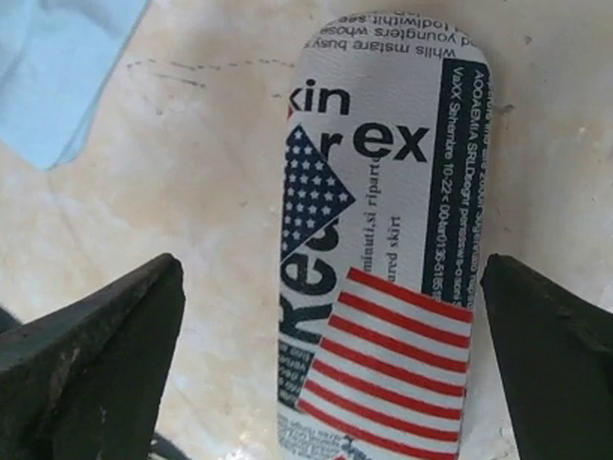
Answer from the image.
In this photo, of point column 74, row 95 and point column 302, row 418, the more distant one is point column 74, row 95.
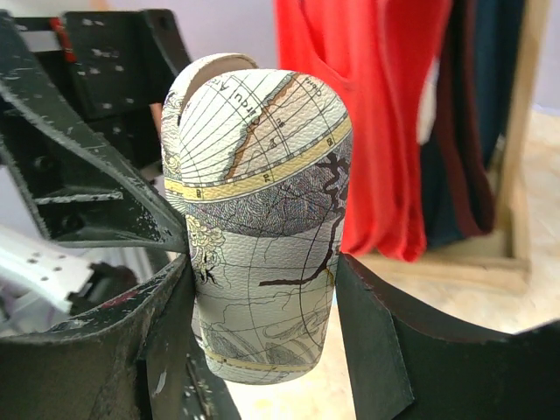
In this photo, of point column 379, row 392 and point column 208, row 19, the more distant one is point column 208, row 19.
